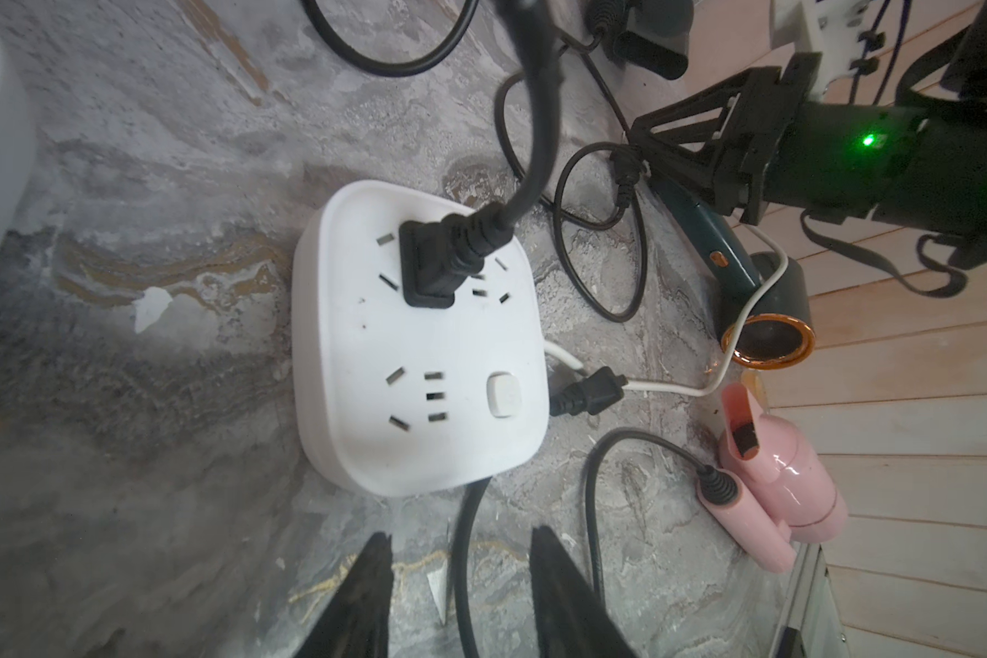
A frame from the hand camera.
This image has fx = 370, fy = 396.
Suppose you drive the end effector forward by 70 millimetres. Would you still come up short of the loose black plug near (590, 391)? -> Yep.
Estimate the left/right move needed to align the gripper with the loose black plug near (590, 391). Report lengths in mm. Use signs: + is right. -> 67
The white square plastic power strip near (423, 350) is how far from the camera (mm)? -> 120
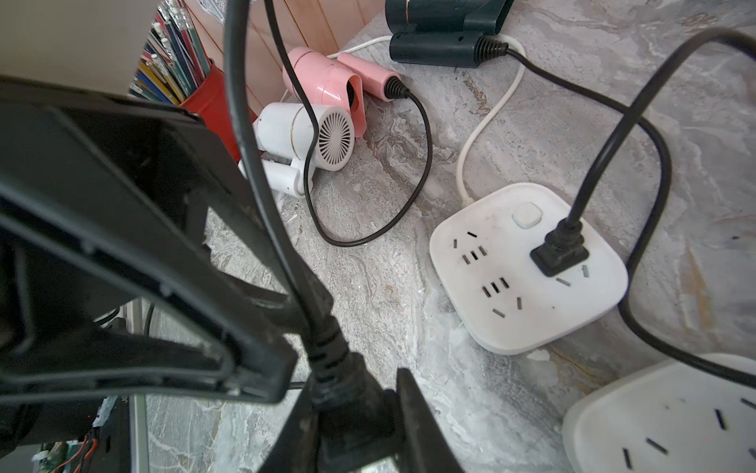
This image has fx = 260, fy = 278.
Estimate the left/right move needed to align the gripper with the black plug near (347, 405). Report lengths in mm. Count right as positive. -> -4
The black plug near (347, 405) is how far from the camera (mm)? -> 67
